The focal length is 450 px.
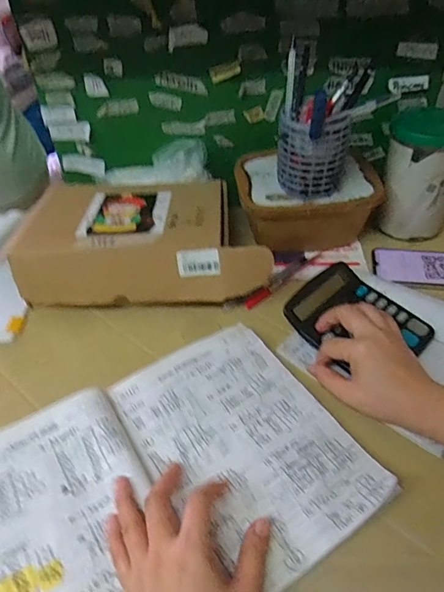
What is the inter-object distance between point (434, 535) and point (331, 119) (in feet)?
1.478

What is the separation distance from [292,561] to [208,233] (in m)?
0.359

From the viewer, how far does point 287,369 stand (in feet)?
1.648

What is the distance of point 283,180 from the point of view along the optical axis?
0.614 m

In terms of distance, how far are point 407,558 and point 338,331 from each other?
0.223 m

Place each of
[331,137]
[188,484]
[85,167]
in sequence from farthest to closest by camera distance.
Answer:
[85,167]
[331,137]
[188,484]

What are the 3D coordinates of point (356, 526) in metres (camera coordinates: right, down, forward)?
(0.113, 0.193, 0.379)

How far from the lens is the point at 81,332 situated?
0.566m

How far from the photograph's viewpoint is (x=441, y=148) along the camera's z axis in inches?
22.52

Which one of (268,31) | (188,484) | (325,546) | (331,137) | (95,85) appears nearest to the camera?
(325,546)

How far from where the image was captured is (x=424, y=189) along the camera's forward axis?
60.6cm

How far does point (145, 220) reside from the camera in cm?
60.0

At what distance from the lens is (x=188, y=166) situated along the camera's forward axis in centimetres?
69.7

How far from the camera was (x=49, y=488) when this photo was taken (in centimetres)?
41.3

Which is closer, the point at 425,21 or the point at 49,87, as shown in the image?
the point at 425,21

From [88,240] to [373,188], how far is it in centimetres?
38.4

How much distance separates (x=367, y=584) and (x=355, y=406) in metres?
0.150

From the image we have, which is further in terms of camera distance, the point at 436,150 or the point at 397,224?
the point at 397,224

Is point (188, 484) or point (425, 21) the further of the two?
point (425, 21)

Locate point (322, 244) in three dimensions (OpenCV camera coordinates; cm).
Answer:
(14.8, -7.6, 66.7)

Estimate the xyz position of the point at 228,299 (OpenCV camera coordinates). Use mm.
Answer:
(8, 5, 582)

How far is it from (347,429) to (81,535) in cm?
26.4

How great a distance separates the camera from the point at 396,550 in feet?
1.235
